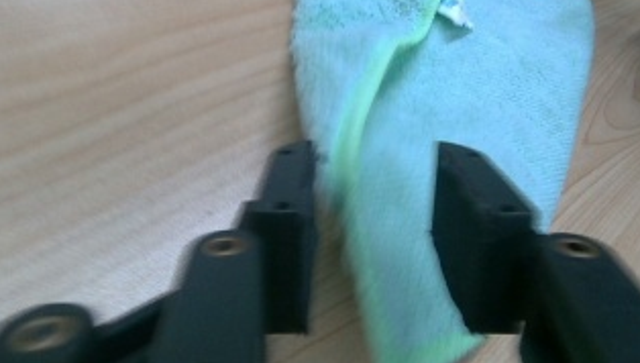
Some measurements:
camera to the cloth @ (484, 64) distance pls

203 mm

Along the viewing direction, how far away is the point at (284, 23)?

192 mm

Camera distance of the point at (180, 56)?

167 mm

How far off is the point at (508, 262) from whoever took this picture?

75 mm

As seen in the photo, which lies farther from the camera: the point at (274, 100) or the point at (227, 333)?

the point at (274, 100)

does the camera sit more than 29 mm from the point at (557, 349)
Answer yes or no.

yes

